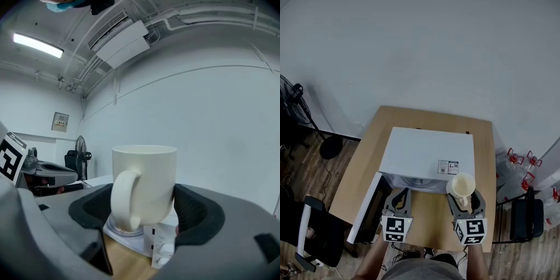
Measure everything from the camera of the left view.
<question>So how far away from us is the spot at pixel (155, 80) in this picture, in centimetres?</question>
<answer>About 102.9 centimetres.</answer>
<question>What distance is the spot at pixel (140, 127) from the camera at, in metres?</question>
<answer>About 1.068 metres.</answer>
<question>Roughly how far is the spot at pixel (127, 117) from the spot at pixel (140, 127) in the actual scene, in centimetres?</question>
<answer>About 31.2 centimetres.</answer>
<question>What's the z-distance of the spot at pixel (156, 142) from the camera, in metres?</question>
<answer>About 0.914 metres.</answer>
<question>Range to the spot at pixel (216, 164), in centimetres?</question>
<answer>About 54.1 centimetres.</answer>
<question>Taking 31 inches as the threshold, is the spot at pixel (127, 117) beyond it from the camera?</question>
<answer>Yes.</answer>
